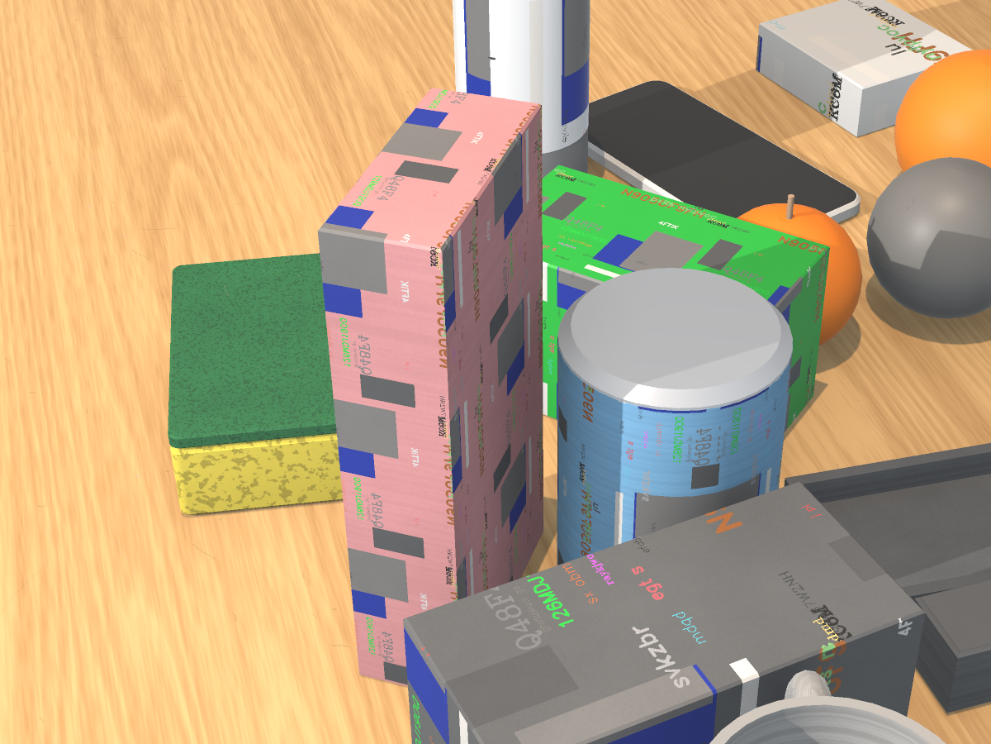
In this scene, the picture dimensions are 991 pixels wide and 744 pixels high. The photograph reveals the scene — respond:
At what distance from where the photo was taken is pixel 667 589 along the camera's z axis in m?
0.512

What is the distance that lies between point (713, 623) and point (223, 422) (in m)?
0.216

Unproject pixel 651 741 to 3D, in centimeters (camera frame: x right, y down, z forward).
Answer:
(4.2, 10.1, 47.9)

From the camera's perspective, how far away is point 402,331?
49.3 cm

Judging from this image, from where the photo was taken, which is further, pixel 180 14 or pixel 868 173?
pixel 180 14

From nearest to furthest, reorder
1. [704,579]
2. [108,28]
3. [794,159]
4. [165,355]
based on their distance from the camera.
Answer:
[704,579] → [165,355] → [794,159] → [108,28]

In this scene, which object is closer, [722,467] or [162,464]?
[722,467]

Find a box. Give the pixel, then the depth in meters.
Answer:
[851,59], 0.876 meters

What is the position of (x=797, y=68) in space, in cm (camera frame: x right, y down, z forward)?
(15.3, -15.4, 89.4)

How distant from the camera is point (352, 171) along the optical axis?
2.795 feet

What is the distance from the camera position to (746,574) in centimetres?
51.6

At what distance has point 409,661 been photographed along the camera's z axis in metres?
0.513

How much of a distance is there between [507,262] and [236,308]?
0.192 metres

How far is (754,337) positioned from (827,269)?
0.503 feet

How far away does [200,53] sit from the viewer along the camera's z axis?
95.6 centimetres

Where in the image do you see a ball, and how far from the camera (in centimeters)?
(935,238), 70.2 centimeters

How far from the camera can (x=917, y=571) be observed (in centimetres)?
61.8

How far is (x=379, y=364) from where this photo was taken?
1.650 ft

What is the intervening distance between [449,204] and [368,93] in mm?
440
